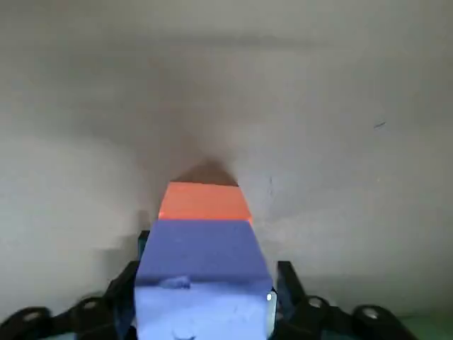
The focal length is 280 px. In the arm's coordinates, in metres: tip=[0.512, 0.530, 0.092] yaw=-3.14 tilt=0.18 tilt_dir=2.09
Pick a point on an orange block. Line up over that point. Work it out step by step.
Orange block: at (206, 202)
Spot straight below the gripper: (212, 267)
Gap right in the picture ≈ -0.002 m
Gap up in the picture ≈ 0.019 m
Picture right, in the arm's axes = (cos(yaw), sin(yaw)) = (cos(-3.14), sin(-3.14)) = (-1.000, -0.002)
Picture up, in the arm's axes = (-sin(yaw), cos(yaw)) = (0.002, -1.000)
Move = gap right × picture right + gap up × picture up = -0.002 × (-1.000, -0.002) + 0.019 × (0.002, -1.000) = (0.002, -0.019) m
Goal = tip + move = (0.512, 0.530) + (0.002, -0.019) = (0.514, 0.511) m
Distance to move = √(0.002² + (-0.019)²) = 0.019 m
Lined up before the move (within 0.02 m)? 0.019 < 0.02, so yes
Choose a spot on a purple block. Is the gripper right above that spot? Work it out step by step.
Purple block: at (202, 280)
Spot straight below the gripper: (212, 267)
Gap right in the picture ≈ -0.006 m
Gap up in the picture ≈ 0.019 m (measured parallel to the ground, though from here the point appears below the landing spot)
Picture right, in the arm's axes = (cos(yaw), sin(yaw)) = (cos(-3.14), sin(-3.14)) = (-1.000, -0.002)
Picture up, in the arm's axes = (-sin(yaw), cos(yaw)) = (0.002, -1.000)
Move = gap right × picture right + gap up × picture up = -0.006 × (-1.000, -0.002) + 0.019 × (0.002, -1.000) = (0.006, -0.019) m
Goal = tip + move = (0.512, 0.530) + (0.006, -0.019) = (0.518, 0.511) m
Distance to move = √(0.006² + (-0.019)²) = 0.01992 m
Lined up (within 0.02 m)? 0.01992 < 0.02, so yes
